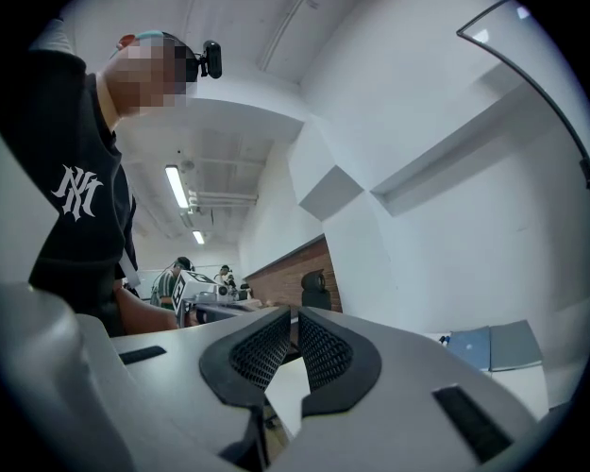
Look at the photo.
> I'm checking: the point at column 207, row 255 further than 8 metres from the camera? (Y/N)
N
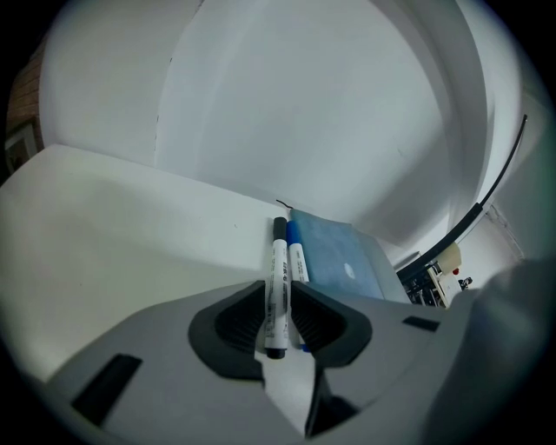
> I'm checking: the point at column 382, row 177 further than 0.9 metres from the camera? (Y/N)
N
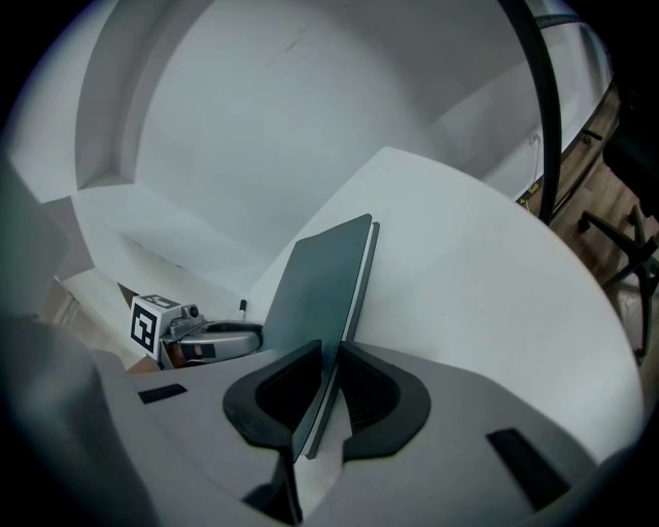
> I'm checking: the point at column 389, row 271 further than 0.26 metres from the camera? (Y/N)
N
